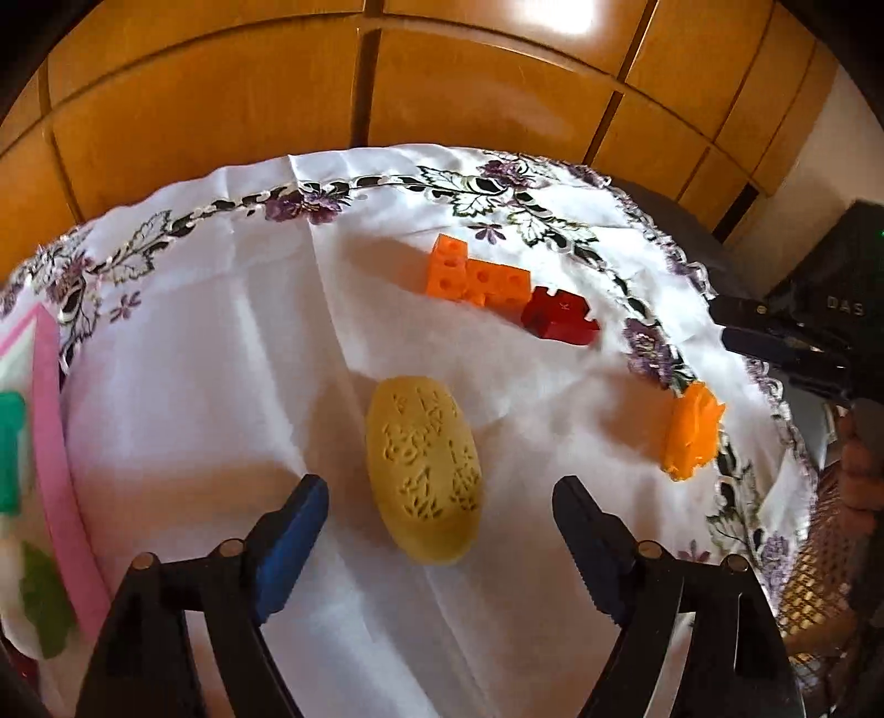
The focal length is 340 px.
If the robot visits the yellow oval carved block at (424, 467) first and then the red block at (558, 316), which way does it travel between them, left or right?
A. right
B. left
A
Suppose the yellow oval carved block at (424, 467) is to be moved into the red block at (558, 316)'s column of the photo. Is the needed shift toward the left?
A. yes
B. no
B
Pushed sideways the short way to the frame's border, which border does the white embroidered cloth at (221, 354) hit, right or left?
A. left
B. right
A
